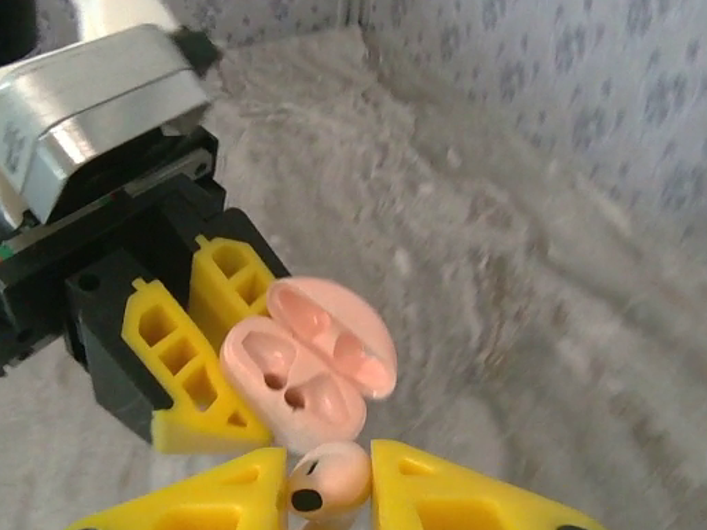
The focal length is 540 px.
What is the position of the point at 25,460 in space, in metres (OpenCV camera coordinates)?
(-0.203, 0.121, 0.318)

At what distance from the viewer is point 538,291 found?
1.536 ft

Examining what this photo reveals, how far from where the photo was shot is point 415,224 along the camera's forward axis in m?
0.512

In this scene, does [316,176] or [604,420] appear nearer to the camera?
[604,420]

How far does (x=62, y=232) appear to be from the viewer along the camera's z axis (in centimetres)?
15.5

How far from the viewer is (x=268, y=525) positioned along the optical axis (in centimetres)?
6.5

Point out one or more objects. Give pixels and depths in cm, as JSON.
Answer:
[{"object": "earbud", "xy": [330, 481], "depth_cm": 8.7}]

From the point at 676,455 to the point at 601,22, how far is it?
0.415m

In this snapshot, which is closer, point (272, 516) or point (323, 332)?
point (272, 516)

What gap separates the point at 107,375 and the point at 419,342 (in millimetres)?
287

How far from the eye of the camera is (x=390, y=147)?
597 mm

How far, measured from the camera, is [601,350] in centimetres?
43.0

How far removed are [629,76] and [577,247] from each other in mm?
188

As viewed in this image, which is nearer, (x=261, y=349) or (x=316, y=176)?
(x=261, y=349)

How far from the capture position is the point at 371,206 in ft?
1.715

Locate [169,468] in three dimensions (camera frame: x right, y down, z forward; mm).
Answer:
(-115, 127, 326)

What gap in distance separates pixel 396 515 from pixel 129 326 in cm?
11.1

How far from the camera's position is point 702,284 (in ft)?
1.629
